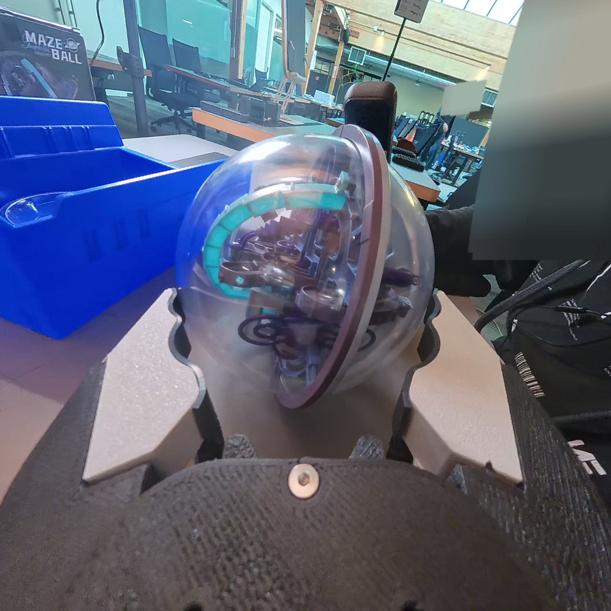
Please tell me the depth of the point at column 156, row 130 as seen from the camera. 345.1 centimeters
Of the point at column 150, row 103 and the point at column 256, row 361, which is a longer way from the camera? the point at column 150, row 103
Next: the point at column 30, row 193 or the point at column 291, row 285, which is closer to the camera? the point at column 291, row 285
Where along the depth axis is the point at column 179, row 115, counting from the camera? 357.3 centimeters
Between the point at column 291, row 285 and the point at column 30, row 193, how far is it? 37.9 centimeters
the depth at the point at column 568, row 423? 19.8 centimeters
